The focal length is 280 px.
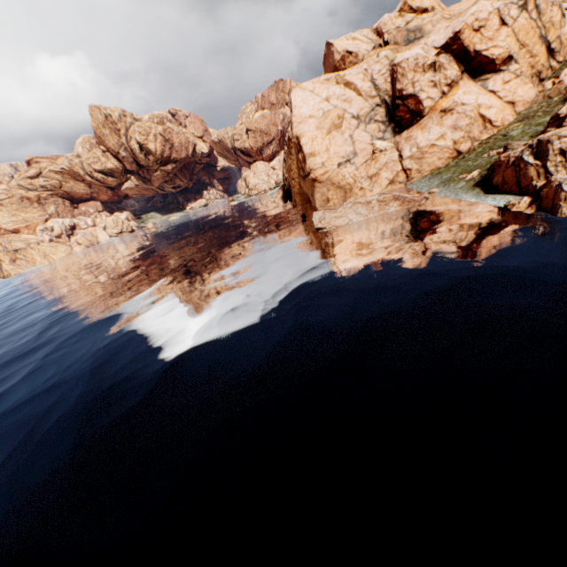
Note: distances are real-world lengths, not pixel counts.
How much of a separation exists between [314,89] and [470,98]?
24480 millimetres

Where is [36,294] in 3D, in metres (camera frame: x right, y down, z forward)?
(-43.52, 1.95, 50.00)

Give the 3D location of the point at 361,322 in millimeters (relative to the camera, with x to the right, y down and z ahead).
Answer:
(3995, 2009, 14445)

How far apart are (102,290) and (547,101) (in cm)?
6431

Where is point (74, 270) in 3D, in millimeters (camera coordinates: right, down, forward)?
(-47054, -2897, 63938)

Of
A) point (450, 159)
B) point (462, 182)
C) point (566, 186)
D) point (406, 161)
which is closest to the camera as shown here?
point (566, 186)

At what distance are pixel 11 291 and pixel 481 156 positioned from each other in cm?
9077

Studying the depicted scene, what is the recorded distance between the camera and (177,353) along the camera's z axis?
1709 centimetres

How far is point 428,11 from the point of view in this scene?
6047cm

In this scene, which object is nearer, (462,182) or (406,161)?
(462,182)

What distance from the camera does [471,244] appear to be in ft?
62.0

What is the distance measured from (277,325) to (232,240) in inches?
1135

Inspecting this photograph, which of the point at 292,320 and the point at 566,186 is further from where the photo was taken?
the point at 566,186

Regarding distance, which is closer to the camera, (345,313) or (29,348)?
(345,313)

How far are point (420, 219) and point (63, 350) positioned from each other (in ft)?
108

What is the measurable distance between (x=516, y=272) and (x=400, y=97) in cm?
4478

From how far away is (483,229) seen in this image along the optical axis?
20.5 metres

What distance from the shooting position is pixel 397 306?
48.6 feet

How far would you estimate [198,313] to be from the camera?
21.7 m

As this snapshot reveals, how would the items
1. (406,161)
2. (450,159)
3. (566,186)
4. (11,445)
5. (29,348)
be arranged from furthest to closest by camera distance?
(406,161), (450,159), (29,348), (566,186), (11,445)

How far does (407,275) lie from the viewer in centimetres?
1744

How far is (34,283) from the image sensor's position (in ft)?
206

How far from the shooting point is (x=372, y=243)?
2447 cm
